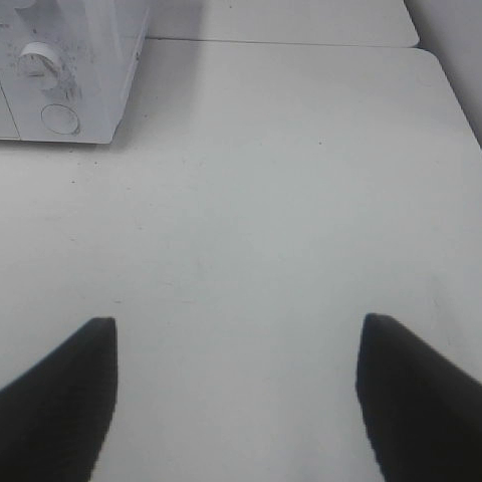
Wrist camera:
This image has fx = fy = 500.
Question: Does the round door-release button at (60, 119) measure wider than 50 millimetres across?
A) No
B) Yes
Answer: A

